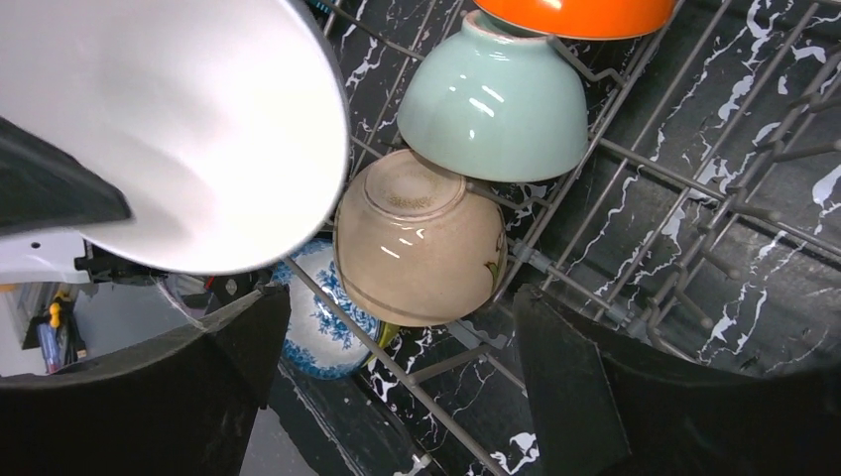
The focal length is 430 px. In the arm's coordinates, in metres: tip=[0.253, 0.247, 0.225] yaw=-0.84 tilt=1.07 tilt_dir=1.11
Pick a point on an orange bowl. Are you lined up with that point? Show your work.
Orange bowl: at (570, 19)
Where the gripper would land, going straight down: (562, 282)
Offset right in the image ≈ 0.041 m
Offset up in the image ≈ 0.133 m
Image right, in the arm's axes = (cos(yaw), sin(yaw)) = (cos(-0.84), sin(-0.84)) = (0.667, -0.745)
Image up, in the arm's axes = (-sin(yaw), cos(yaw)) = (0.745, 0.667)
Move = offset right × image right + offset up × image up = 0.041 × (0.667, -0.745) + 0.133 × (0.745, 0.667) = (0.126, 0.058) m
New position = tip + move = (0.253, 0.247) + (0.126, 0.058) = (0.379, 0.305) m
Length of the move = √(0.126² + 0.058²) = 0.139 m
Lined up (within 0.02 m)? 0.139 ≥ 0.02, so no
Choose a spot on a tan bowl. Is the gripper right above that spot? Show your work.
Tan bowl: at (419, 235)
Where the gripper would land, going straight down: (562, 282)
Offset right in the image ≈ -0.036 m
Offset up in the image ≈ 0.027 m
Image right, in the arm's axes = (cos(yaw), sin(yaw)) = (cos(-0.84), sin(-0.84)) = (0.667, -0.745)
Image up, in the arm's axes = (-sin(yaw), cos(yaw)) = (0.745, 0.667)
Move = offset right × image right + offset up × image up = -0.036 × (0.667, -0.745) + 0.027 × (0.745, 0.667) = (-0.004, 0.045) m
New position = tip + move = (0.253, 0.247) + (-0.004, 0.045) = (0.249, 0.292) m
Length of the move = √((-0.004)² + 0.045²) = 0.045 m
Lined up (within 0.02 m)? 0.045 ≥ 0.02, so no
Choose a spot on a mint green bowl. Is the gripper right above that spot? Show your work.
Mint green bowl: at (492, 114)
Where the gripper would land, going straight down: (562, 282)
Offset right in the image ≈ 0.001 m
Offset up in the image ≈ 0.089 m
Image right, in the arm's axes = (cos(yaw), sin(yaw)) = (cos(-0.84), sin(-0.84)) = (0.667, -0.745)
Image up, in the arm's axes = (-sin(yaw), cos(yaw)) = (0.745, 0.667)
Move = offset right × image right + offset up × image up = 0.001 × (0.667, -0.745) + 0.089 × (0.745, 0.667) = (0.067, 0.059) m
New position = tip + move = (0.253, 0.247) + (0.067, 0.059) = (0.320, 0.306) m
Length of the move = √(0.067² + 0.059²) = 0.089 m
Lined up (within 0.02 m)? 0.089 ≥ 0.02, so no
